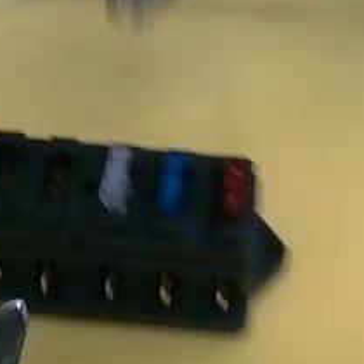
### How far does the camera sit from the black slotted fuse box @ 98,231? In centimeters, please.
The z-distance from the camera to the black slotted fuse box @ 98,231 is 17 centimeters.

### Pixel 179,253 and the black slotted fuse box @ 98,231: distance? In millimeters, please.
Measured point to point, pixel 179,253 and the black slotted fuse box @ 98,231 are 21 millimeters apart.

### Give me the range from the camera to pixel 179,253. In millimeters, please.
The z-distance from the camera to pixel 179,253 is 173 millimeters.

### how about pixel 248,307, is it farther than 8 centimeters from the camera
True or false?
True.

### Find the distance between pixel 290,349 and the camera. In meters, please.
Pixel 290,349 sits 0.18 meters from the camera.

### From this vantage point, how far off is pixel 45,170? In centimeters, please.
From where the picture was taken, pixel 45,170 is about 18 centimeters away.

